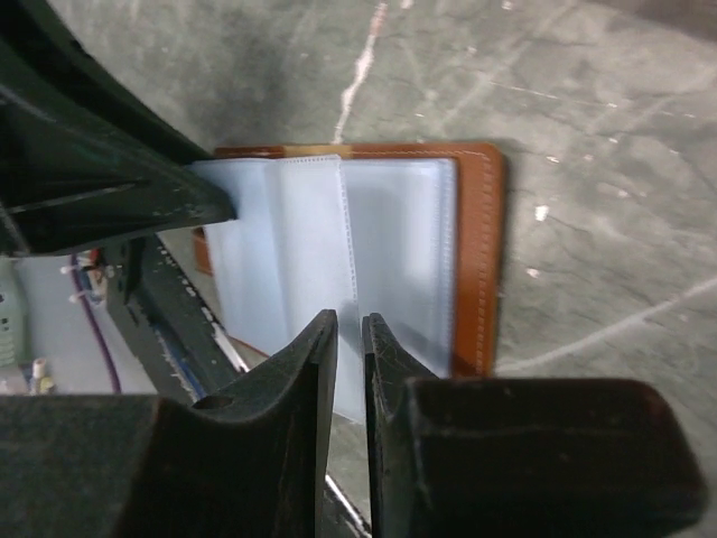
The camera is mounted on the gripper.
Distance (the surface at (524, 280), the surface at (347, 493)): 14.1 cm
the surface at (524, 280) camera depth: 13.2 cm
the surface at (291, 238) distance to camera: 18.4 cm
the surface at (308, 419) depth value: 8.9 cm
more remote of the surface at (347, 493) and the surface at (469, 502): the surface at (347, 493)
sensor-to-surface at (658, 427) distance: 3.2 cm
